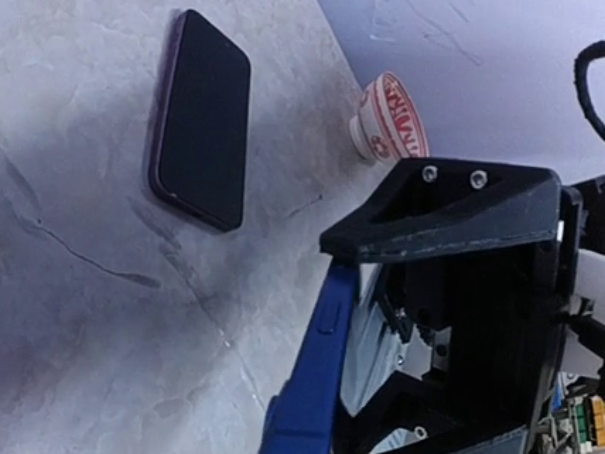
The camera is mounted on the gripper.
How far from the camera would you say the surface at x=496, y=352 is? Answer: about 18.6 centimeters
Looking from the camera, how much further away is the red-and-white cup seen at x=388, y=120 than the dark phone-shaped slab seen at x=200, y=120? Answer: about 18.2 centimeters
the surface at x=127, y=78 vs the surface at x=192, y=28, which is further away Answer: the surface at x=192, y=28
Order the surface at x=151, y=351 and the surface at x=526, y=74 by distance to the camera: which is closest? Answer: the surface at x=151, y=351
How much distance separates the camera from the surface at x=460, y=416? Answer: about 18.2 centimeters
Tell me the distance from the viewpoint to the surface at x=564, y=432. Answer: about 327.0 centimeters
